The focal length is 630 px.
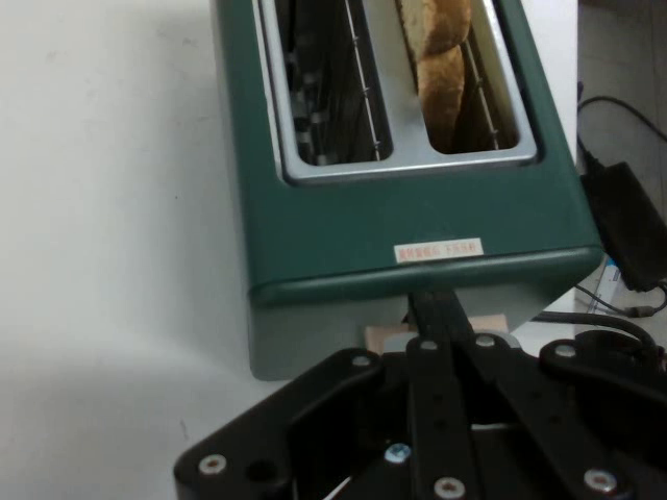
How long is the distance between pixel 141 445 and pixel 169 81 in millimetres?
225

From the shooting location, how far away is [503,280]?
217mm

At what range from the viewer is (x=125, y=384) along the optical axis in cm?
33.8

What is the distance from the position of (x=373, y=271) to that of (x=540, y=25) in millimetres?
341

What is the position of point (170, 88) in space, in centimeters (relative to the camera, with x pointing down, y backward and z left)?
(-10.4, -40.8, 10.5)

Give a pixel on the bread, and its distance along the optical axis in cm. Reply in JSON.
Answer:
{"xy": [439, 63], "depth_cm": 22.2}

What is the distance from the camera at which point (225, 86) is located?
237mm

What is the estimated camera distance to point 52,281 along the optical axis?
0.355m

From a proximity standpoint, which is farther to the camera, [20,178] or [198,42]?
[198,42]

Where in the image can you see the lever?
[411,315]

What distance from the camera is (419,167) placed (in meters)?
0.221

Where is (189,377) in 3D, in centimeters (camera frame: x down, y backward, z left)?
(7.0, -34.3, 7.9)

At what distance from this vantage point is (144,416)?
1.094 feet

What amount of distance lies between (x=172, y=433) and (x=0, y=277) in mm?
130

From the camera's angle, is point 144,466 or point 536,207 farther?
point 144,466

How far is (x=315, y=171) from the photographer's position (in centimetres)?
21.7

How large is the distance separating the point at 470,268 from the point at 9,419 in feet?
0.835

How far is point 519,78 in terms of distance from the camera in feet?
0.799

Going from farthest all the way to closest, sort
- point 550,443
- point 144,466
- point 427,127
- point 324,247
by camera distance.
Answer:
point 144,466
point 427,127
point 324,247
point 550,443
